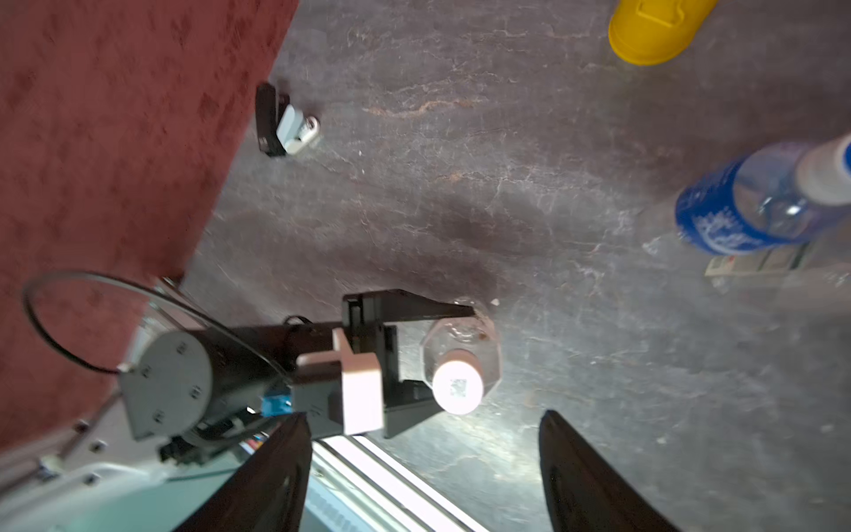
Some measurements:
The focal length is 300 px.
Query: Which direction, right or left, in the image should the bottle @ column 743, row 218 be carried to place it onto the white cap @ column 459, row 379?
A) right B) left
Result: B
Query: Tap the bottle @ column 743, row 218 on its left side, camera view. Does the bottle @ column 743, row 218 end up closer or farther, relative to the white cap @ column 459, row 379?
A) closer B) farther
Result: B
